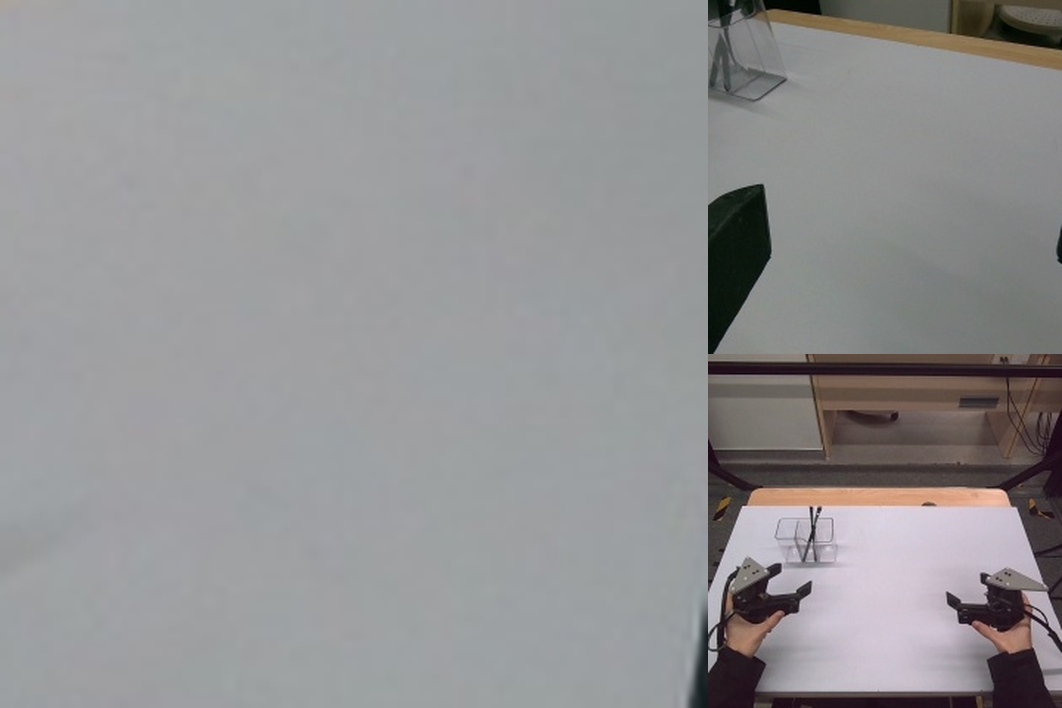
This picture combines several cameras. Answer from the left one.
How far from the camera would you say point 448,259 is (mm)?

392 millimetres

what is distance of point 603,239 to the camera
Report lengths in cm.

41.8 centimetres

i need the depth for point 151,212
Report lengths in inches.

14.9 inches

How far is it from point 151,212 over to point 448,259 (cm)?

7.5 centimetres

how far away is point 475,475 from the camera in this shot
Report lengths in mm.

323 millimetres

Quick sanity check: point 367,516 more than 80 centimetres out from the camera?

No

